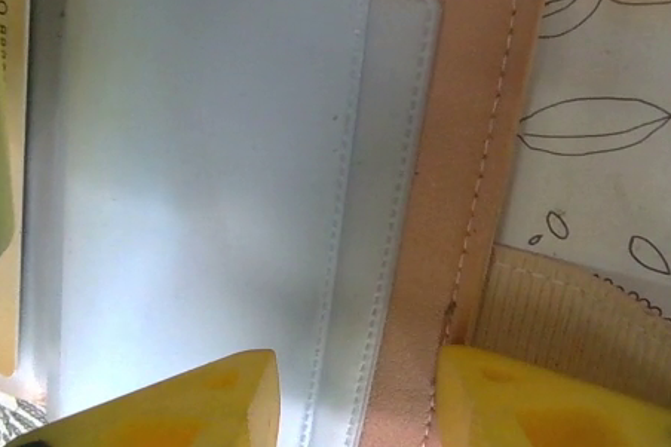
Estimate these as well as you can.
the card holder at (481, 141) above/below tool axis (wrist cam): 4 centimeters up
the card holder at (481, 141) depth along approach from the fingertips: 1 centimeter
required lateral move for the card holder at (481, 141): Right
